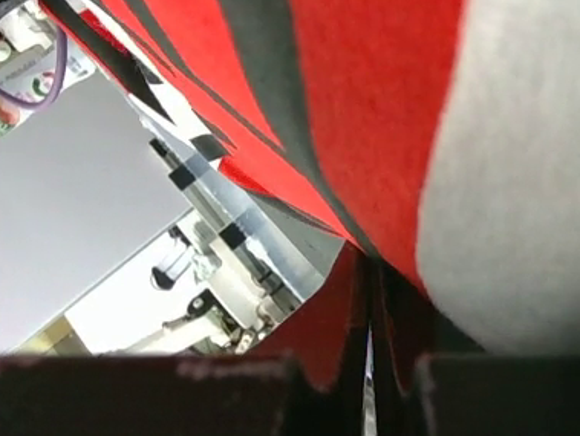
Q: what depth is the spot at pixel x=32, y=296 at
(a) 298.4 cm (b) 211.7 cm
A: b
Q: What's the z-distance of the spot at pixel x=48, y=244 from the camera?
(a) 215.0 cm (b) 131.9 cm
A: a
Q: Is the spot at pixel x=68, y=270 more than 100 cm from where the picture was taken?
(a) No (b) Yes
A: b
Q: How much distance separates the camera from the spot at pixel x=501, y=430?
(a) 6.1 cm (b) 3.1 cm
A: b
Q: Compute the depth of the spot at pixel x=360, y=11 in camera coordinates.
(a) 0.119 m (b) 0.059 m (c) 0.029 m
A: b
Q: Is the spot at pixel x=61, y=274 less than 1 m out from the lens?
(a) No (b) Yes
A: a
